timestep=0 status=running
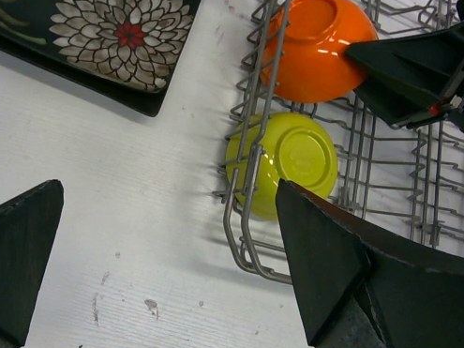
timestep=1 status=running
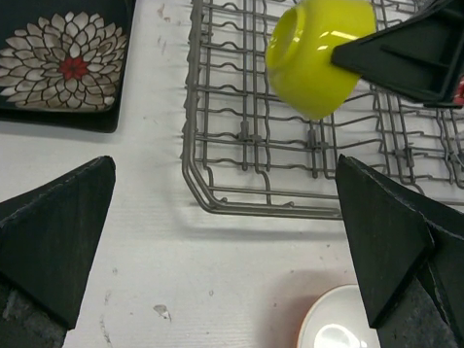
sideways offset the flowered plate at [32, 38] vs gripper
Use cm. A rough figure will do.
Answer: Should be 21 cm to the left.
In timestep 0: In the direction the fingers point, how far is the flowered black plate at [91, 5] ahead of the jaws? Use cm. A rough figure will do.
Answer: 25 cm in the pointing direction.
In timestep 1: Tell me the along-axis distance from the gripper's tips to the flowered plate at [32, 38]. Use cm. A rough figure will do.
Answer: Approx. 24 cm.
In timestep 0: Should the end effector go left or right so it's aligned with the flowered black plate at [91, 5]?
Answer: It's left for the flowered black plate at [91, 5].
